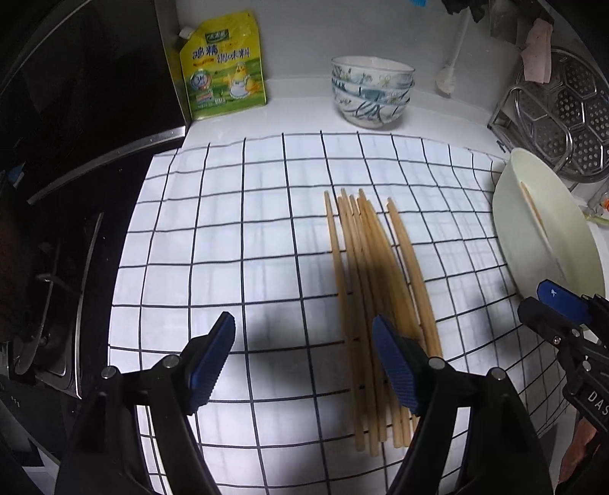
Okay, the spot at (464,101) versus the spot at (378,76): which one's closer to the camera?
the spot at (378,76)
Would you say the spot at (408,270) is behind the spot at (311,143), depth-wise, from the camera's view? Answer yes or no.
no
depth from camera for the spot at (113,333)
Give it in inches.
6 in
